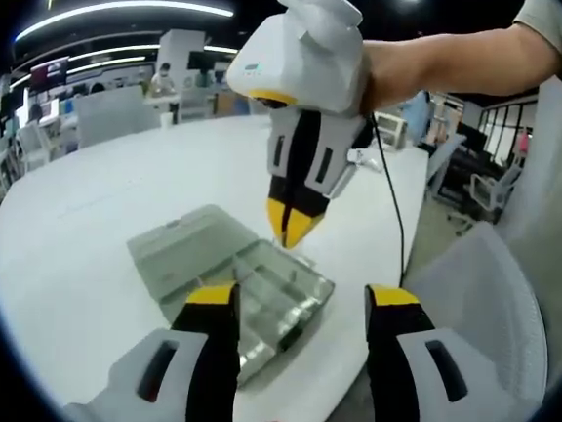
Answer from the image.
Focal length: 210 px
The point at (337, 206) to the box near (241, 274), how far? In cm, please. -> Around 29.1 centimeters
Depth reading at the box near (241, 274)? In cm, please. -> Around 23.9 centimeters
Tell me if the point at (232, 204) is farther away than the point at (269, 36). -> Yes
How far is the point at (337, 206) from me, looking through this camera? In cm, please. -> Around 45.6 centimeters
In terms of distance to the camera, which is greater: the point at (220, 242) or the point at (208, 46)? -> The point at (208, 46)
What's the spatial distance between the point at (425, 231) and the point at (208, 46)? In cm, please. -> Around 509.5 centimeters
Compute the depth of the point at (157, 245) in camera coordinates. In cm, please. -> Around 25.7 centimeters
